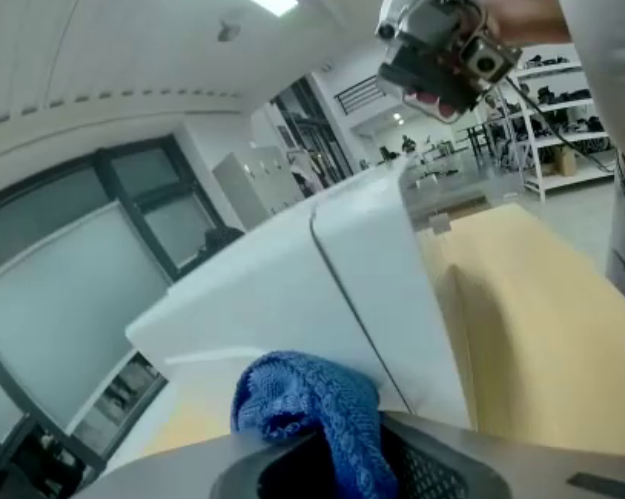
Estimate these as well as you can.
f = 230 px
Query: Could you work out the distance between the spot at pixel (189, 241) and the spot at pixel (496, 361)? (in m)
Result: 3.03 m.
Query: 6 m — is the spot at pixel (228, 223) closer than that to the camera? True or false?
Result: True.
Query: Give me the range from the camera to the spot at pixel (357, 126). (in m)
Result: 7.43 m.
Query: Distance of the spot at pixel (349, 129) from the lens? (in m)
Result: 7.53 m.
Query: Work out how far the spot at pixel (189, 241) is from the camera's viewpoint. (in m)
Result: 2.72 m.
Query: what is distance of the spot at pixel (496, 361) to the camera
(in m)
Result: 0.23 m.
Query: checking depth order, the spot at pixel (484, 269) or the spot at pixel (281, 172) nearer the camera?
Result: The spot at pixel (484, 269).
Query: what is distance between the spot at pixel (281, 172) and the spot at pixel (357, 126)
(in m)
Result: 5.48 m.
